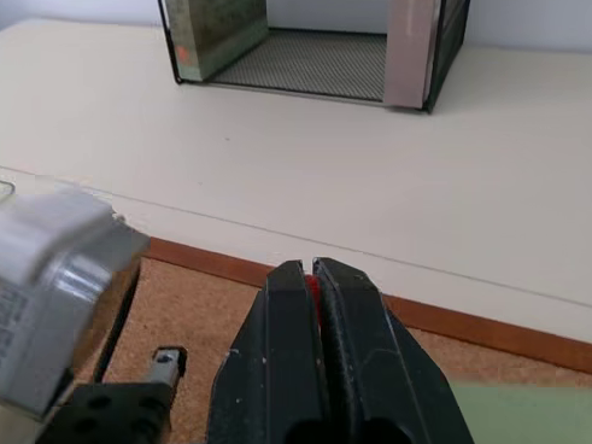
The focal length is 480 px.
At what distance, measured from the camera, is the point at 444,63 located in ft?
1.622

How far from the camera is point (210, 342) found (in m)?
0.254

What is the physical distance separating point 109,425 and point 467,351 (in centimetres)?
18.4

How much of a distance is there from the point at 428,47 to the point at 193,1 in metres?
0.251

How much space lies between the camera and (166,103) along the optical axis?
0.522 m

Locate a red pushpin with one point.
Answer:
(314, 288)

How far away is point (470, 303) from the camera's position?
0.924 ft

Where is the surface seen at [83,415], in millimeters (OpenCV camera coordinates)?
(-56, 51, 119)

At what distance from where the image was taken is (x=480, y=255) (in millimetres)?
313

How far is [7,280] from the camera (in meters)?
0.084

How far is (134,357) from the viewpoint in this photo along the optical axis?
247mm

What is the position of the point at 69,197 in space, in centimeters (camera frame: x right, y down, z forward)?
(-5.2, -0.6, 10.4)

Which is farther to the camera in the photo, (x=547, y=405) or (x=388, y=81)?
(x=388, y=81)

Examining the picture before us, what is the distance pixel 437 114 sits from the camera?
18.26 inches

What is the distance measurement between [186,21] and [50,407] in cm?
48.8

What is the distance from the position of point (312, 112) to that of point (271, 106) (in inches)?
1.81

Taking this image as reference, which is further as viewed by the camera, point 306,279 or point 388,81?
point 388,81

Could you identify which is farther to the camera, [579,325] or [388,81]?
[388,81]
